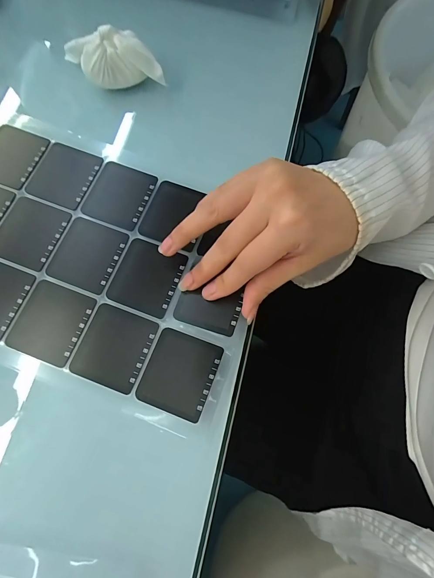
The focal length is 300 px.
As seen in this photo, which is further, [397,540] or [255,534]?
[255,534]

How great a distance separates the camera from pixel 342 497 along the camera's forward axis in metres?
0.318

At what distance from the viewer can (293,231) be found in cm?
17.8

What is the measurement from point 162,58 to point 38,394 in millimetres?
464

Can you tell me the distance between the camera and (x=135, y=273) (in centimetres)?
24.4

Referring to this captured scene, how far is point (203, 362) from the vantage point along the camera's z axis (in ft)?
0.733

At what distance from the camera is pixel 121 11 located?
375mm

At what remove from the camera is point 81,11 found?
38.7cm

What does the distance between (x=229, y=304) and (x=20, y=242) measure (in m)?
0.178

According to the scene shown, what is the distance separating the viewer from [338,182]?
19.8 cm

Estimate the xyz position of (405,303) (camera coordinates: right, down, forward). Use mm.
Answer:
(210, 16, 338)

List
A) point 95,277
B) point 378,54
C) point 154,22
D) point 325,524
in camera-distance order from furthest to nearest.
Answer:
1. point 378,54
2. point 154,22
3. point 325,524
4. point 95,277

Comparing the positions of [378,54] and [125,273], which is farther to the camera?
[378,54]

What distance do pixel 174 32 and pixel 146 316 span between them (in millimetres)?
379

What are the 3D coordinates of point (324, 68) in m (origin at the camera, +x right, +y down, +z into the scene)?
(0.242, -0.494, 0.677)

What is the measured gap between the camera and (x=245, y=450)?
36.6cm

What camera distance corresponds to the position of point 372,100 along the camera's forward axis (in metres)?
0.650

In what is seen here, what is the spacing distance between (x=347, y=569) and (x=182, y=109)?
0.709m

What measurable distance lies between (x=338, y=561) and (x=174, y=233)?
471 mm

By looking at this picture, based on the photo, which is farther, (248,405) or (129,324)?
(248,405)

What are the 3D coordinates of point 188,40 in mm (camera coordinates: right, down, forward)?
(-37, -323, 393)

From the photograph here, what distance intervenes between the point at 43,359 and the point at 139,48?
0.898ft

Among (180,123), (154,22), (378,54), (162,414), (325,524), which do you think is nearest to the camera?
(162,414)
